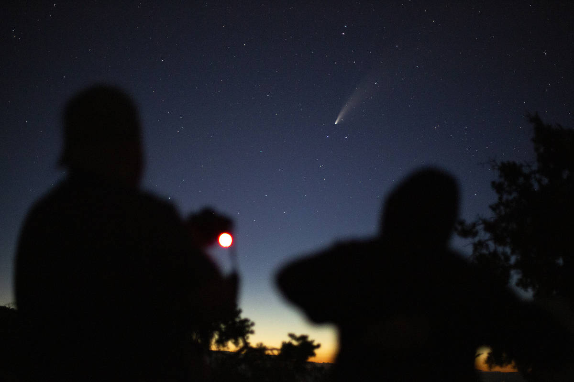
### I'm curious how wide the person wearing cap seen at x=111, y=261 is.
48.5 cm

